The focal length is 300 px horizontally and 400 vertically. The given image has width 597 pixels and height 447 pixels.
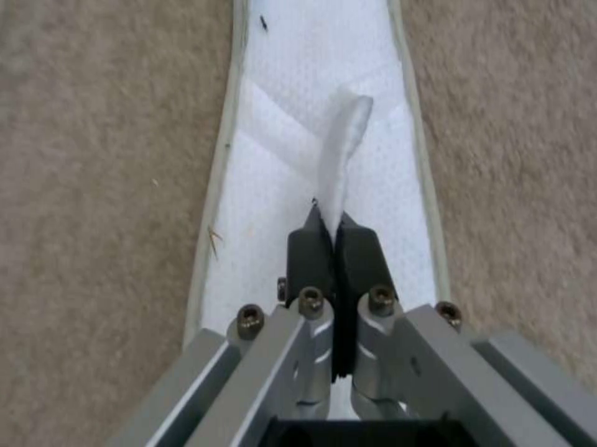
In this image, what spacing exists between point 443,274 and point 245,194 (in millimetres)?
101

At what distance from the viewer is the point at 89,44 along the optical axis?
143mm

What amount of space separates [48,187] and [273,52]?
0.115m

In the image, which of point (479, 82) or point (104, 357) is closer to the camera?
point (104, 357)

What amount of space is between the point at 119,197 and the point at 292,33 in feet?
0.348

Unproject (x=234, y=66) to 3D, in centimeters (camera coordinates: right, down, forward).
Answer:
(-3.3, -6.0, 15.1)

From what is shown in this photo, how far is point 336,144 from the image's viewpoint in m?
0.144

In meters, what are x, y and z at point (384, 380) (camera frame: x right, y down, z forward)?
(0.026, 0.036, 0.091)

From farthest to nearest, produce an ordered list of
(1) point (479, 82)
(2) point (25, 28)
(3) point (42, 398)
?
(1) point (479, 82)
(2) point (25, 28)
(3) point (42, 398)

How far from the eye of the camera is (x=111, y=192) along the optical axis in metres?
0.133

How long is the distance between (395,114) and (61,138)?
0.163 meters

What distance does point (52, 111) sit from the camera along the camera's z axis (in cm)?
13.6

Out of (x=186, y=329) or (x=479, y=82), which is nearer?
(x=186, y=329)

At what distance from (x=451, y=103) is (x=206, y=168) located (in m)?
0.133

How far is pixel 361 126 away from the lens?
0.147 m

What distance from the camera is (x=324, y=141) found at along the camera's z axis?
15.4 cm

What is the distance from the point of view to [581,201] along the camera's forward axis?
163 millimetres

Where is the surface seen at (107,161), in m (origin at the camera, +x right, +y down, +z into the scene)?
(-0.088, -0.021, 0.135)

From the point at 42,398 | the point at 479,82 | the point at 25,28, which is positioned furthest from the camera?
the point at 479,82

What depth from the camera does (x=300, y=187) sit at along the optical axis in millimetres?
151

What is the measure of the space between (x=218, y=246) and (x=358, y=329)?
0.074 m

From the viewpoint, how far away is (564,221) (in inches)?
6.27

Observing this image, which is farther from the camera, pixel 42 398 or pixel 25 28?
pixel 25 28
